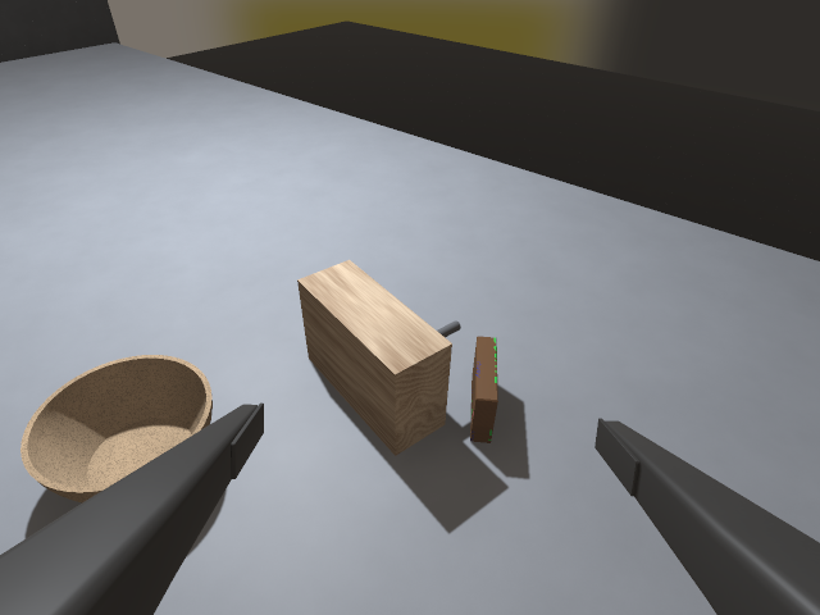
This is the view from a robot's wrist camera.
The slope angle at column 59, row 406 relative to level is 78 degrees.
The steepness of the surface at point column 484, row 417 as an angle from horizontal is 90 degrees.
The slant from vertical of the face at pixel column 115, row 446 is 90 degrees.
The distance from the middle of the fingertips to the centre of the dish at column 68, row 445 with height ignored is 9 inches.
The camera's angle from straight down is 51 degrees.
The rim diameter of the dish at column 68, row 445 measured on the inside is 4 inches.
